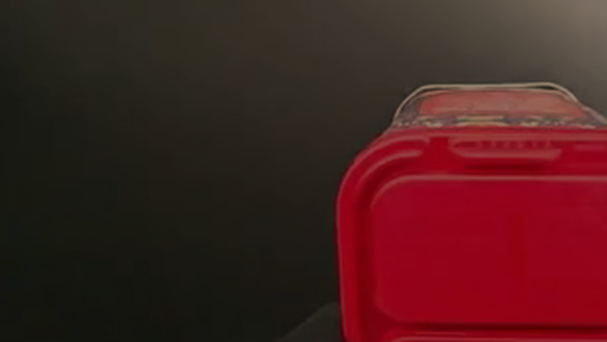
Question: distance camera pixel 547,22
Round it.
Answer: That's 25 cm.

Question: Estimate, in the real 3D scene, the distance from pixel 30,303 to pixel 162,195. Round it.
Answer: Straight line: 10 cm.

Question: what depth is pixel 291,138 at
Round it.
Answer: Its depth is about 29 cm.

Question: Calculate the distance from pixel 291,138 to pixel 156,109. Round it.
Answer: Around 7 cm, point to point.

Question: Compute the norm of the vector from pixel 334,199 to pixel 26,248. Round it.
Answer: I'd say 17 cm.

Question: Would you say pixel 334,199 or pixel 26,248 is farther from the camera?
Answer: Farther: pixel 26,248

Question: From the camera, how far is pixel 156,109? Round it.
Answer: Somewhere near 32 cm.

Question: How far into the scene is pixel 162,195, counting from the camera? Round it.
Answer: Depth: 32 cm.

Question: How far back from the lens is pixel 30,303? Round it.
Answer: 35 cm or so.

